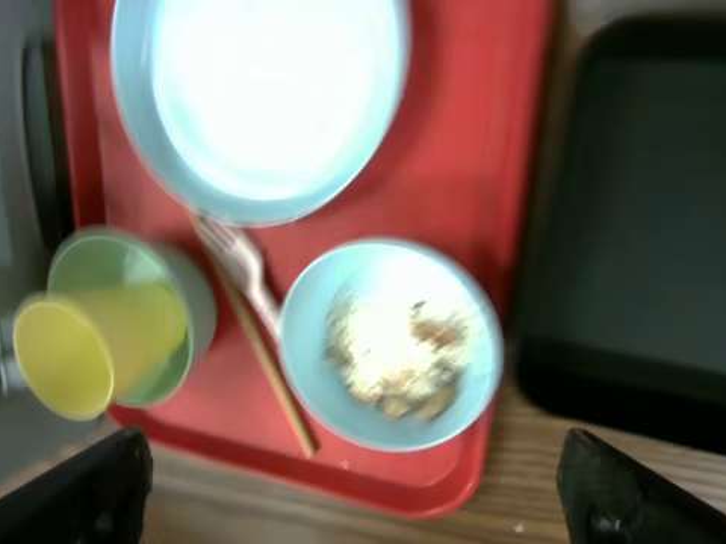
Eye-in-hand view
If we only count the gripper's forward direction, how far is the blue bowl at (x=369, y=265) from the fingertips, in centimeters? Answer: Still 18.5 cm.
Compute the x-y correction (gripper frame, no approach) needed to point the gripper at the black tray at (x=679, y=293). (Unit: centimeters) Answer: The in-plane displacement from the gripper axis to the black tray at (x=679, y=293) amounts to 16.7 cm to the right and 4.4 cm down.
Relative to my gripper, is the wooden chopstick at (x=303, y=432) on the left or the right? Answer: Left, judging by the image.
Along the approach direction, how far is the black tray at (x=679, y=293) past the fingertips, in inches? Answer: Estimated 6.0 in.
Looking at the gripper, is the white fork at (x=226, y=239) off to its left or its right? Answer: Hmm, left.
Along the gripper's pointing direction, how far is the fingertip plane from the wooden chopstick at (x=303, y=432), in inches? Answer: 7.7 in ahead.
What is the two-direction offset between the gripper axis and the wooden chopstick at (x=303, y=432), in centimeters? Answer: It's 3.7 cm to the left and 17.7 cm down in the gripper's frame.
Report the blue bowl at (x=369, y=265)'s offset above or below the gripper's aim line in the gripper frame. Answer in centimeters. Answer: The TCP, moving up or down in gripper coordinates to center on the blue bowl at (x=369, y=265), needs to go 4.2 cm down.
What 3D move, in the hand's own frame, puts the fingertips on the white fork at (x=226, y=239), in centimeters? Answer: In the end effector's frame, the offset from the fingertips to the white fork at (x=226, y=239) is 8.6 cm to the left, 4.5 cm down and 23.3 cm forward.
